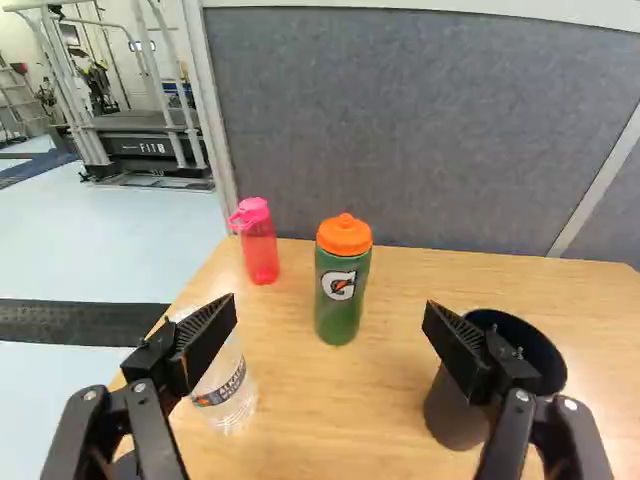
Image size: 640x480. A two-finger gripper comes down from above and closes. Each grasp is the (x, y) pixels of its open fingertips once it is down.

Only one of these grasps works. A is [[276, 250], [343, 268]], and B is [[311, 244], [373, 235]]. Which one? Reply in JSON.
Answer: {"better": "B", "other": "slips"}

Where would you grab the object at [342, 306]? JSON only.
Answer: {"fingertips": [[310, 233], [378, 250]]}

